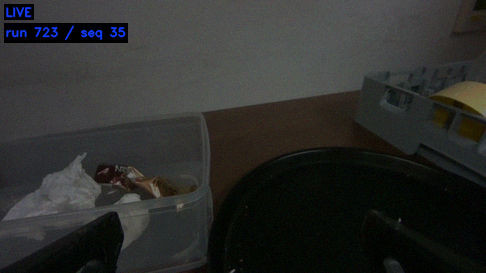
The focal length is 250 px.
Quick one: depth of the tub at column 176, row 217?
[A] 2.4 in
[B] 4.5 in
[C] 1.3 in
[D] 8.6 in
[D]
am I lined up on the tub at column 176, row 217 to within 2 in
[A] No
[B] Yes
[A]
